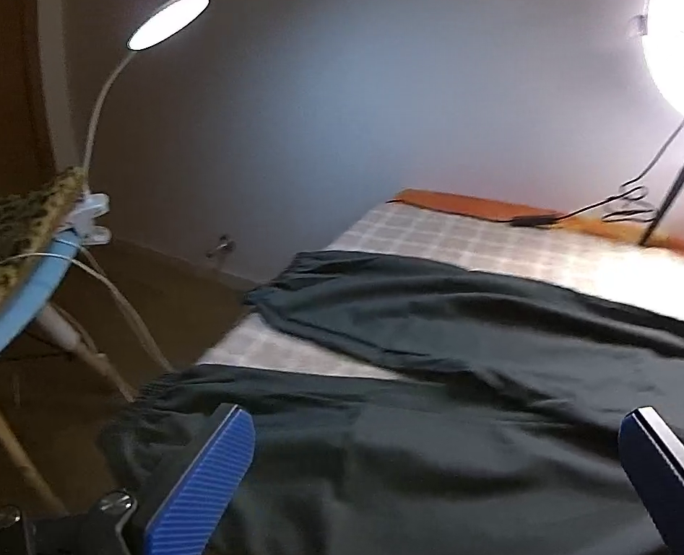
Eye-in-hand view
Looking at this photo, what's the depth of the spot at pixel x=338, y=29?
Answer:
0.713 m.
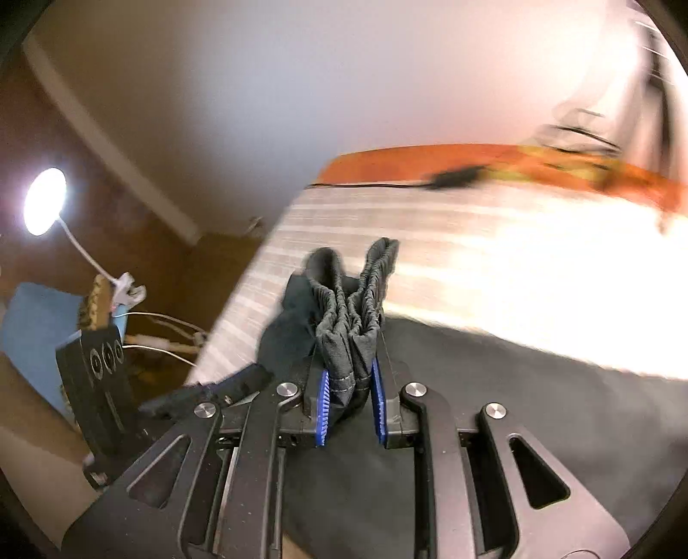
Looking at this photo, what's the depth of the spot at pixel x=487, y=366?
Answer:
0.159 m.
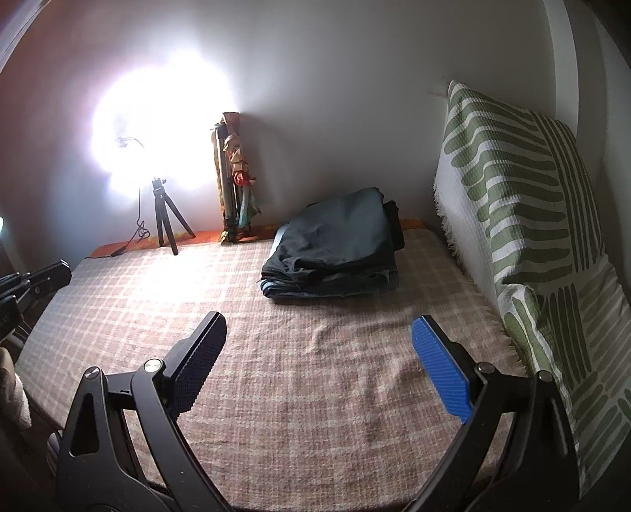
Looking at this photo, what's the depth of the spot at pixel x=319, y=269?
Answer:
0.406 m.
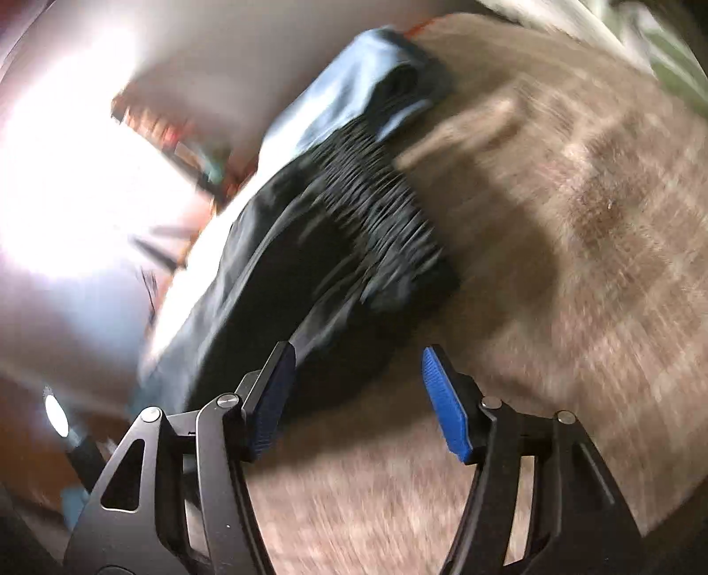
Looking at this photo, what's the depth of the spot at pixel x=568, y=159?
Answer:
0.123 m.
